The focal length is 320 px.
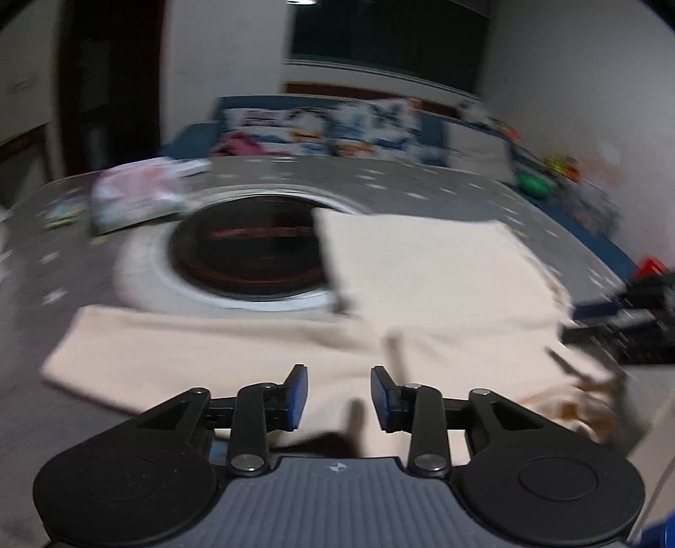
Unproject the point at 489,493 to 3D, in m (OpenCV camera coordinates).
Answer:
(0.028, 0.037, 0.045)

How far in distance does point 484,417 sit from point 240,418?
67 millimetres

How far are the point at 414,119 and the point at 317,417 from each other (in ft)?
7.001

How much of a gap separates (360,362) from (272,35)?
6.998 feet

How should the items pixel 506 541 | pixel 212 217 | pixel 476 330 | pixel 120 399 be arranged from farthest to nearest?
1. pixel 212 217
2. pixel 476 330
3. pixel 120 399
4. pixel 506 541

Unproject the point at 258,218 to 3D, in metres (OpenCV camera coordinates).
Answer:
(-0.103, -0.098, 0.381)

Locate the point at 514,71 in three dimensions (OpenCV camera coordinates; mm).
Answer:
(1659, -2131, 2042)

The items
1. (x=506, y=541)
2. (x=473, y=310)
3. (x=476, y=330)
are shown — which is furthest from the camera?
(x=473, y=310)

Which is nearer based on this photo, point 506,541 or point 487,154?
point 506,541

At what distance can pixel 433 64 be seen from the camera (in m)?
2.342

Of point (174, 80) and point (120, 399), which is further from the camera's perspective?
point (174, 80)

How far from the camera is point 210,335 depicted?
21.5 centimetres

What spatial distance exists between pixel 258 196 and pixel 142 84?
325.5 cm

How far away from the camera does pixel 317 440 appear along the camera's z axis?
0.167m

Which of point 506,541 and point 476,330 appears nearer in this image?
point 506,541

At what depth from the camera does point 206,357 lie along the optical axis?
0.654ft

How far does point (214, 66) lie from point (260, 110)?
485 mm

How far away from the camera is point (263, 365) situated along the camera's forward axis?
202mm

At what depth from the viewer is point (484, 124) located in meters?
2.076

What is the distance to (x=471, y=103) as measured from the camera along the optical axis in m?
2.069

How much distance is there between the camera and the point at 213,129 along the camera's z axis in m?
1.447

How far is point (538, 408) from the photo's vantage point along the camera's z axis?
17.6cm

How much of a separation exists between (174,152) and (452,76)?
2.807m
